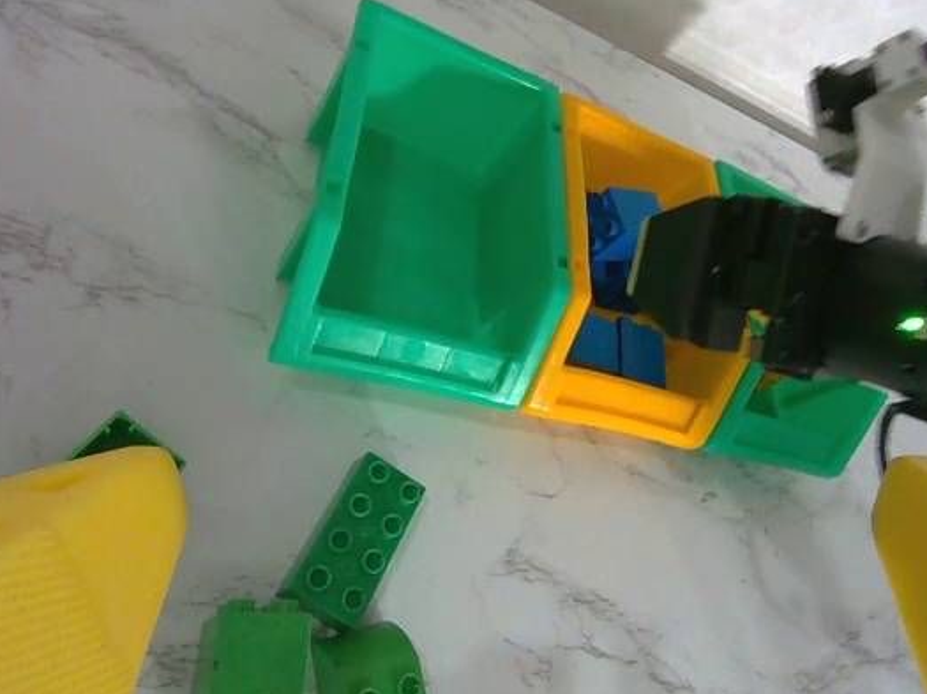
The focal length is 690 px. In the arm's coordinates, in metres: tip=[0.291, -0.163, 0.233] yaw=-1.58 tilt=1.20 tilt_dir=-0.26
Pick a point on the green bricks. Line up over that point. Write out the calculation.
Green bricks: pixel (352, 539)
Where the gripper would land: (219, 632)
Error right in the image ≈ 0.044 m
Error up in the image ≈ 0.038 m
Image right, in the arm's axes = (cos(yaw), sin(yaw)) = (cos(-1.58), sin(-1.58)) = (-0.009, -1.000)
Image up, in the arm's axes = (-sin(yaw), cos(yaw)) = (1.000, -0.009)
Move = error right × image right + error up × image up = 0.044 × (-0.009, -1.000) + 0.038 × (1.000, -0.009) = (0.038, -0.044) m
New position = tip + move = (0.291, -0.163) + (0.038, -0.044) = (0.329, -0.207) m
Distance to move = √(0.038² + (-0.044)²) = 0.058 m
Lined up before moving (within 0.02 m)? 0.058 ≥ 0.02, so no
